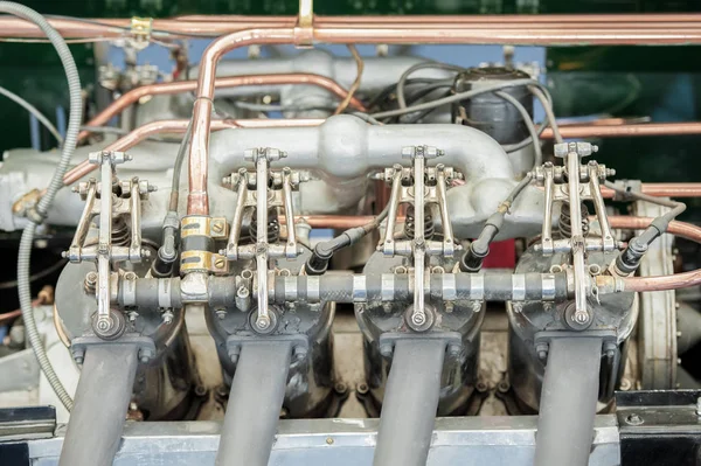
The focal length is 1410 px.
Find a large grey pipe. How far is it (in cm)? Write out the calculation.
Position in the image: (332, 171)
Edge pixels: (0, 171), (542, 194)
Size in the image = sqrt((542 - 0)^2 + (194 - 171)^2) = 542 px
Actual size ≈ 60.1 cm
Distance from the camera = focal length * actual size / size in the image = 1410 * 60.1 / 542 = 156.3 cm
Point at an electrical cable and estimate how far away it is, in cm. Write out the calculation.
Position in the image: (457, 97)
Edge pixels: (374, 117), (536, 81)
Size in the image = sqrt((536 - 374)^2 + (117 - 81)^2) = 166 px
Actual size ≈ 19.3 cm
Distance from the camera = focal length * actual size / size in the image = 1410 * 19.3 / 166 = 163.9 cm
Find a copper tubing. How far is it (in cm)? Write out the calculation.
Position in the image: (223, 84)
Edge pixels: (88, 122), (356, 98)
Size in the image = sqrt((356 - 88)^2 + (122 - 98)^2) = 269 px
Actual size ≈ 33.2 cm
Distance from the camera = focal length * actual size / size in the image = 1410 * 33.2 / 269 = 174.0 cm
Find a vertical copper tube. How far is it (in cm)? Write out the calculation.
Position in the image: (206, 109)
Edge pixels: (187, 211), (243, 32)
Size in the image = sqrt((243 - 187)^2 + (211 - 32)^2) = 188 px
Actual size ≈ 20.1 cm
Distance from the camera = focal length * actual size / size in the image = 1410 * 20.1 / 188 = 150.8 cm
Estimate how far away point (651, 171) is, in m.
1.929
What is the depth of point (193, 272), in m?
1.420
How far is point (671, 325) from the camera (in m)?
1.635
